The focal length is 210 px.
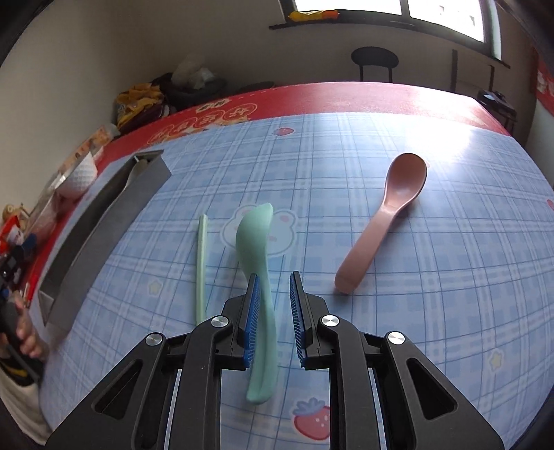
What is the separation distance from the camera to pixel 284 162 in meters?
0.23

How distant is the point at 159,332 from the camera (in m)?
0.14

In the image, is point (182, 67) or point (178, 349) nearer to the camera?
point (178, 349)

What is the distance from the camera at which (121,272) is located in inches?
7.42

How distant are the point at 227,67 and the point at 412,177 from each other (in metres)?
1.24

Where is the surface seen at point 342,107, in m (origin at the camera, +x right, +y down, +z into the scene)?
(0.114, -0.201, 0.297)

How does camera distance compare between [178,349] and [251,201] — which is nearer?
[178,349]

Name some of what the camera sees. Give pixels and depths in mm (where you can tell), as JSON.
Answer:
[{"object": "blue plaid cloth", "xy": [346, 166], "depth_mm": 205}, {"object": "mint-green spoon", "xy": [258, 242]}, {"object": "pink spoon", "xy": [388, 215], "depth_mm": 136}]

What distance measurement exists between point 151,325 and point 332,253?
0.517ft

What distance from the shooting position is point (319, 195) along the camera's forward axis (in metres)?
0.19

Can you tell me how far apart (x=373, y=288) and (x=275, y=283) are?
0.07 meters

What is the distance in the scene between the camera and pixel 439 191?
15.8 centimetres

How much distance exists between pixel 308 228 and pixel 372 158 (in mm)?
115

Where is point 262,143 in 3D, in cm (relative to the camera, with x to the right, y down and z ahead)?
(-1.4, -11.6, 27.0)

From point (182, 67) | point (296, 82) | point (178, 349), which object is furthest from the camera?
point (296, 82)

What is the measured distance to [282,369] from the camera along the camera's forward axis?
0.361ft

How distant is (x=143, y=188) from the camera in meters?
0.24

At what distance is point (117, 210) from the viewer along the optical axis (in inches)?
8.26
